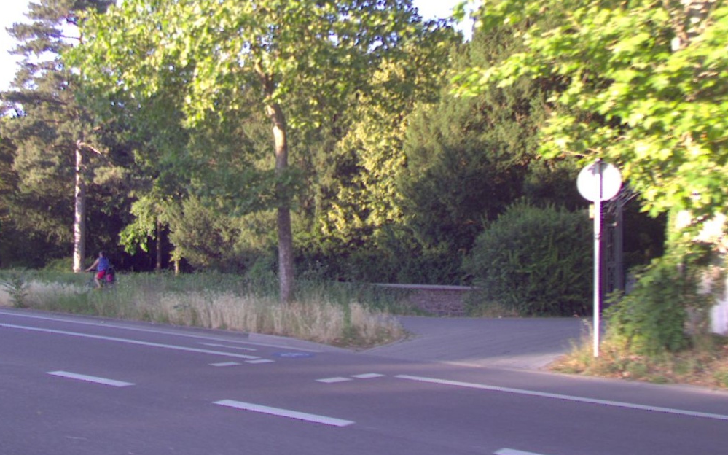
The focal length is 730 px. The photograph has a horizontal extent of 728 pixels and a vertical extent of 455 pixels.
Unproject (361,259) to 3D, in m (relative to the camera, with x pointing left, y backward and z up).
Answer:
(0.24, -36.67, -1.57)

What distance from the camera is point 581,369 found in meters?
11.2

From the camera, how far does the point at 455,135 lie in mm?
30783

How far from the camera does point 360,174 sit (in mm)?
41817

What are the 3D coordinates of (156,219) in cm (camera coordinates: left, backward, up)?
(1832, -6230, 66)

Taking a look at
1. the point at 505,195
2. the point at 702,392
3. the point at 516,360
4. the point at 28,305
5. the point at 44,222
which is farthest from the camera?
the point at 44,222

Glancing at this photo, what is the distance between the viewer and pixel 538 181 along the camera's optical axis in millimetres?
28853

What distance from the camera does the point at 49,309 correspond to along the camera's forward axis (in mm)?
18713

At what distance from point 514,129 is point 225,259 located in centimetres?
2323

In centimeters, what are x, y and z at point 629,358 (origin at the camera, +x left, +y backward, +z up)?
(-379, -1131, -186)

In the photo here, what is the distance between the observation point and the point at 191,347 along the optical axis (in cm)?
1298

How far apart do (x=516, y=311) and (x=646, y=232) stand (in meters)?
13.9

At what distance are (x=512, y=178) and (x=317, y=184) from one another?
17.4 m

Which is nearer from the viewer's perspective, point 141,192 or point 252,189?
point 252,189

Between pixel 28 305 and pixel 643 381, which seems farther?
pixel 28 305

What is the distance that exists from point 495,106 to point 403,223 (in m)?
8.80

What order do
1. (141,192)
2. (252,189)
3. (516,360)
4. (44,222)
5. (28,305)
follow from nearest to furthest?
1. (516,360)
2. (252,189)
3. (28,305)
4. (141,192)
5. (44,222)

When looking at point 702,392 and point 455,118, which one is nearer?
point 702,392

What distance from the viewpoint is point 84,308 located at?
1873 centimetres

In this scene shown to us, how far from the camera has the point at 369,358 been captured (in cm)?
1234

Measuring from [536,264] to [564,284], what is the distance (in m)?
1.17

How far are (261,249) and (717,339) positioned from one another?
103 feet

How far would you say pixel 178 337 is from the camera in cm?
1471
